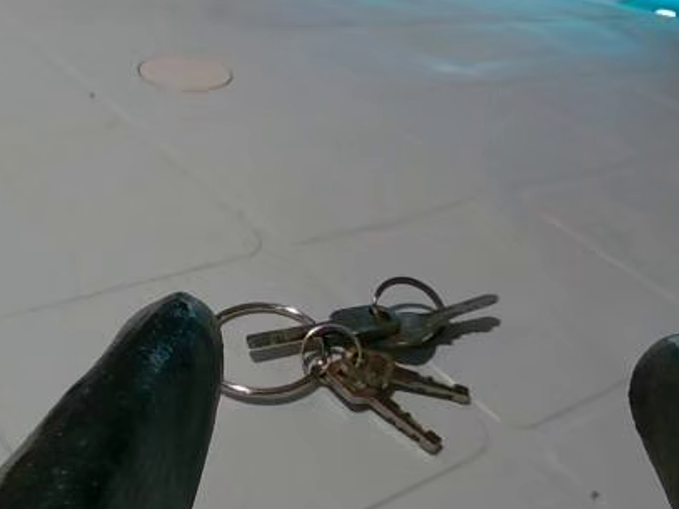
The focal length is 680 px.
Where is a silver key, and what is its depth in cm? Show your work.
Location: (341, 376)
Endpoints: (327, 364), (432, 455)
Apparent size = √((432 - 327)² + (455 - 364)²) = 139 px
Real size ≈ 3.8 cm
Distance = focal length × real size / apparent size = 680 × 3.8 / 139 = 18.6 cm
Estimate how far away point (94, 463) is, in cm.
6.4
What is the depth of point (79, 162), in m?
0.259
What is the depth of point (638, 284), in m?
0.252
